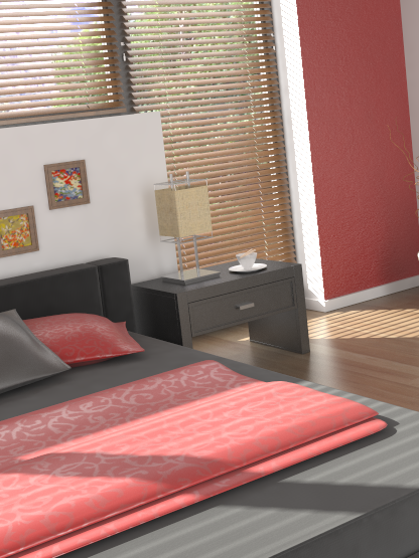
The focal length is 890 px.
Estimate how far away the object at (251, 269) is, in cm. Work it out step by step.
Edge pixels: (228, 270), (267, 266)
Real span ≈ 18.5 cm
Span in pixels = √((267 − 228)² + (270 − 266)²) = 39 px
Distance = focal length × real span / span in pixels = 890 × 18.5 / 39 = 422.2 cm
